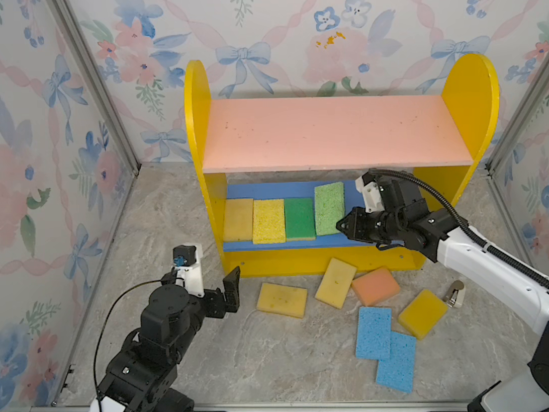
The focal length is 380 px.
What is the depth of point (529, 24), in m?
0.92
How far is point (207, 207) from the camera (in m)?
0.74
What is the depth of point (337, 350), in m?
0.86
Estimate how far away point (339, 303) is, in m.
0.92
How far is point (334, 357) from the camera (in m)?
0.85
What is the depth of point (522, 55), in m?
0.97
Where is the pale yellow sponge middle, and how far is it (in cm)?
(238, 212), 90.9 cm
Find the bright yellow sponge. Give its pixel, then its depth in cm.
(269, 223), 89.2 cm
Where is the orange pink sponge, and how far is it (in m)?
(374, 286), 0.945 m
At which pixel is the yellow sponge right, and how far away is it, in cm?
(422, 316), 90.6 cm
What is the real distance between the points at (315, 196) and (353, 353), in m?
0.37
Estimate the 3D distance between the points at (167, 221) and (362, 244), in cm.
60.0
